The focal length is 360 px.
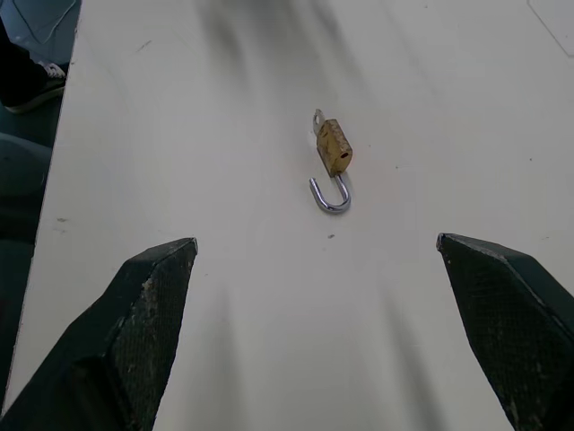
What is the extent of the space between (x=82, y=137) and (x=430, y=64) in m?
0.239

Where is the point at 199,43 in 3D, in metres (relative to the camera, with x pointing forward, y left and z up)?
(0.241, 0.056, 0.118)

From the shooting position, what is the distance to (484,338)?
0.261 ft

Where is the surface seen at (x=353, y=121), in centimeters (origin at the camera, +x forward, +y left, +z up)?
(22.4, -4.5, 5.9)

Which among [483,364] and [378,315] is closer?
[483,364]

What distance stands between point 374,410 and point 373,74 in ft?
0.680

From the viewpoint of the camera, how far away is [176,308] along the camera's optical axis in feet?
0.278

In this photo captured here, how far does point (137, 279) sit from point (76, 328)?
13 millimetres

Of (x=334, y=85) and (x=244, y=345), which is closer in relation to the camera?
(x=244, y=345)

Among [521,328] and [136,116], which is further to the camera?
[136,116]

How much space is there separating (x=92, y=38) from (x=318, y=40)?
0.155 meters

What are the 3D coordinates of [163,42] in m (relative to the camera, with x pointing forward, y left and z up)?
(0.238, 0.080, 0.117)

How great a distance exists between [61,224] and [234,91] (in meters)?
0.126

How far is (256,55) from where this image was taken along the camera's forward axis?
0.242m

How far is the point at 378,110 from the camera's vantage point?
231 mm

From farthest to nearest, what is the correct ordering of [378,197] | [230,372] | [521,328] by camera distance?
[378,197] > [230,372] > [521,328]

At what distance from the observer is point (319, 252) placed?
17.9 centimetres

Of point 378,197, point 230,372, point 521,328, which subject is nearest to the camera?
point 521,328

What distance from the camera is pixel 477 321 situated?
83mm

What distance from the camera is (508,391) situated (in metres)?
0.071

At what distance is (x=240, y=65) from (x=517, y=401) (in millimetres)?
228

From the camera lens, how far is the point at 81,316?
0.211ft

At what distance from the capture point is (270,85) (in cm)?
23.0
